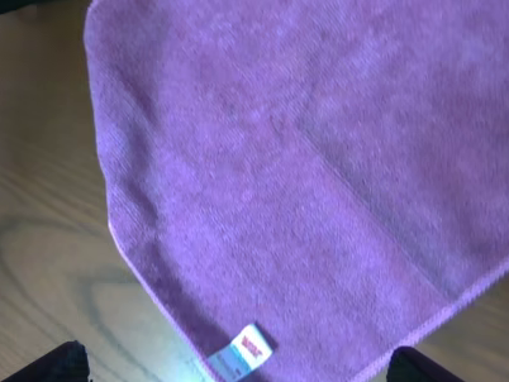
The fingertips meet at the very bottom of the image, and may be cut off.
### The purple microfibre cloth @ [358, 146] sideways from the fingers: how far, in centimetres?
right: 6.8 cm

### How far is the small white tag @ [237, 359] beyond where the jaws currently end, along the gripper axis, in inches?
~4.7 in

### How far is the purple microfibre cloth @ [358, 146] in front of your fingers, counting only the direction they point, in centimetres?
~15.7 cm

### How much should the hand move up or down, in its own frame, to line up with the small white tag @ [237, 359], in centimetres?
down: 10.5 cm

